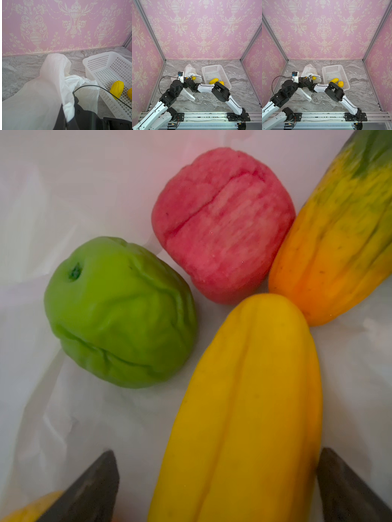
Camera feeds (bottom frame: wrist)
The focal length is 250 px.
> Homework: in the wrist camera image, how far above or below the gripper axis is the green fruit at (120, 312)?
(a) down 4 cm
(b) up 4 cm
b
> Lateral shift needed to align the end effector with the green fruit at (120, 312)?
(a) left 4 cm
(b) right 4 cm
a
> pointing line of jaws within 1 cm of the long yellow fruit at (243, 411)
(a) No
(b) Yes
a
